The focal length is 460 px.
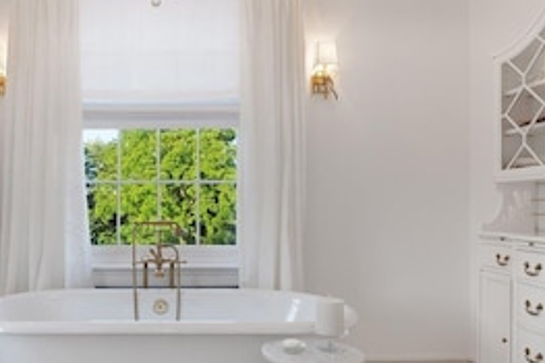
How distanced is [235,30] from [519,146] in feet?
5.22

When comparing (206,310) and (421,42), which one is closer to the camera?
(206,310)

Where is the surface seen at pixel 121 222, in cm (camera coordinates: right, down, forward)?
(-98, 26, 271)

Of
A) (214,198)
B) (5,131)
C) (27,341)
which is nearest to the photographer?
(27,341)

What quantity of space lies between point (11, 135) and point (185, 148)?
1049mm

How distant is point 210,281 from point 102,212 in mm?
795

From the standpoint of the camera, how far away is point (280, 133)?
269 cm

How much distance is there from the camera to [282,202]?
267 centimetres

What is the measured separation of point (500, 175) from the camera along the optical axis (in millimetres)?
2630

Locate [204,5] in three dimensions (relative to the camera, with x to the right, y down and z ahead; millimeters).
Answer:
(-458, -1053, 2757)

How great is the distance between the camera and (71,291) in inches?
88.6

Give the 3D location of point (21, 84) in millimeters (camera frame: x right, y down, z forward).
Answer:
(-1439, -556, 2334)

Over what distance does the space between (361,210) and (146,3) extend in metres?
1.80

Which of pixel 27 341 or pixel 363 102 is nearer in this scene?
pixel 27 341

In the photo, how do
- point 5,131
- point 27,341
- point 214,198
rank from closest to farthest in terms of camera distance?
point 27,341, point 5,131, point 214,198

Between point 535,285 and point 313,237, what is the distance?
3.58 feet

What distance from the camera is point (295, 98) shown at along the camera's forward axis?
273cm

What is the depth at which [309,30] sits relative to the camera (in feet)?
9.70

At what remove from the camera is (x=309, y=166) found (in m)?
2.93

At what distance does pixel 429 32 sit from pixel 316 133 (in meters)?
0.93

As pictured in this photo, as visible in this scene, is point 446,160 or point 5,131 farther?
point 446,160

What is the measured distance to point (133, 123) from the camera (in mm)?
2727

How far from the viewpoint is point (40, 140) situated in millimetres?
2334
